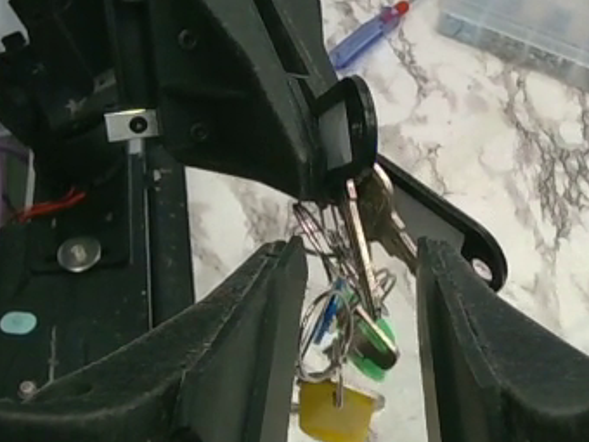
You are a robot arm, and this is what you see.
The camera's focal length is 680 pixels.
- Say whether the spot at (x=414, y=80) is located less than 30 centimetres from the camera that shot this.
- No
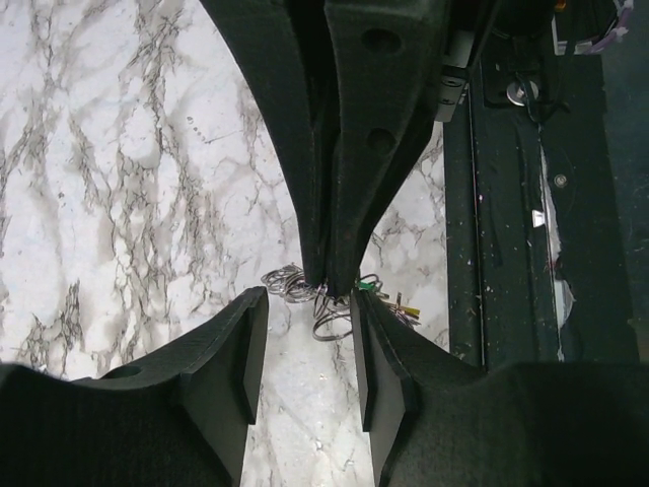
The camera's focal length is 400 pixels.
- Say whether the spot at (x=597, y=99) is located less than 84 centimetres from the camera that shot this.
- Yes
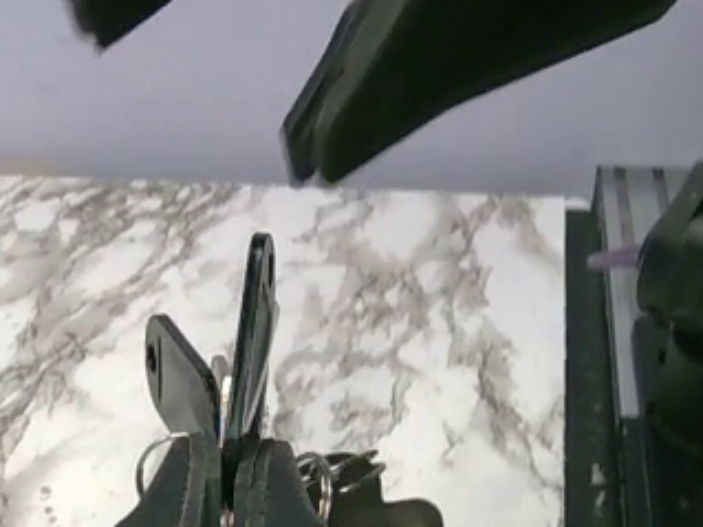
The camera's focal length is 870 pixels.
- Say whether the spot at (x=673, y=495) is located less than 100 centimetres from the camera that shot this.
- Yes
